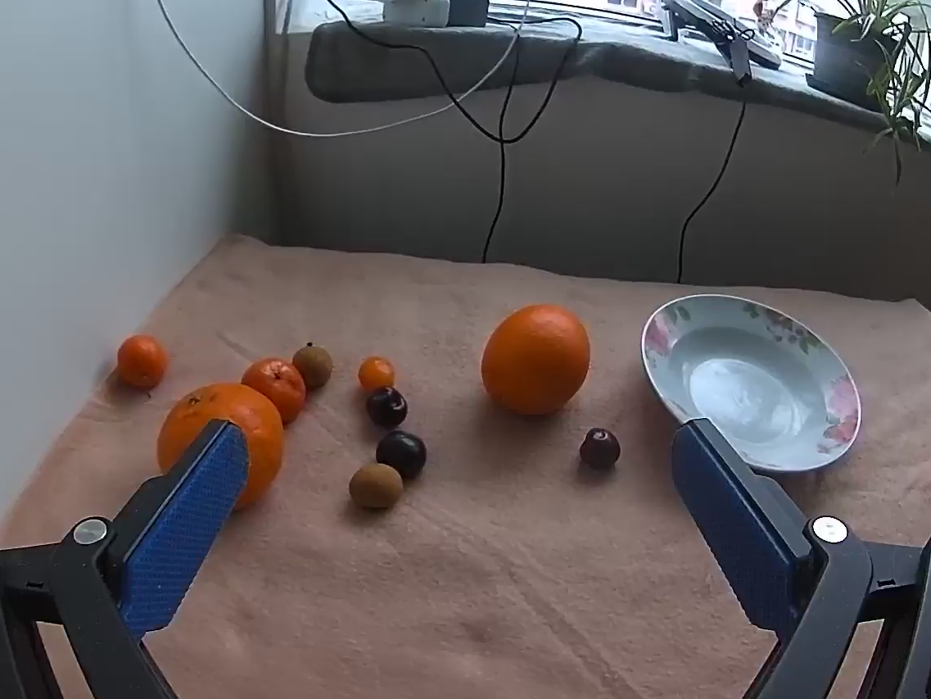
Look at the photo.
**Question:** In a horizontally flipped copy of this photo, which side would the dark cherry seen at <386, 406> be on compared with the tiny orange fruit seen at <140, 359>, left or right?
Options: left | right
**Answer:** left

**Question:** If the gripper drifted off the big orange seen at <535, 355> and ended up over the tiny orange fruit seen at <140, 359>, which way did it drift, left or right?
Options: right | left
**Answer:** left

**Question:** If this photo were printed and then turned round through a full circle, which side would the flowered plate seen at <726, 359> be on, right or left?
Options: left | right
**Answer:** right

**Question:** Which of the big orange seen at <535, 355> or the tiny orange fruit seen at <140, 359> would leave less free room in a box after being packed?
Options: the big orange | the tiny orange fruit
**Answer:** the big orange

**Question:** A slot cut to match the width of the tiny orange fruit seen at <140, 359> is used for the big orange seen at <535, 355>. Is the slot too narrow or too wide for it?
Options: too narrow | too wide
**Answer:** too narrow

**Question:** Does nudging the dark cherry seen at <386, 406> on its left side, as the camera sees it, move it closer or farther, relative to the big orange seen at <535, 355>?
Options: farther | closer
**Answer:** closer

